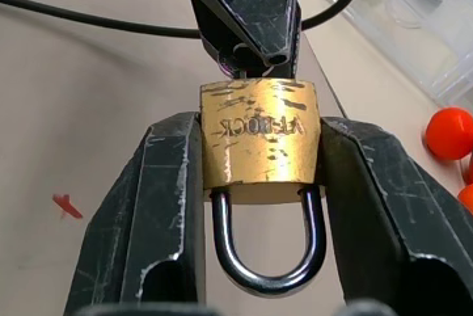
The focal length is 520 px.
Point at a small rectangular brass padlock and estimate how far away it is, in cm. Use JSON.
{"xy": [261, 122], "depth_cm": 10.0}
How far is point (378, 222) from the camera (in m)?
0.069
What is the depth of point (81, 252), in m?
0.067
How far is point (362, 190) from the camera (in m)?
0.077
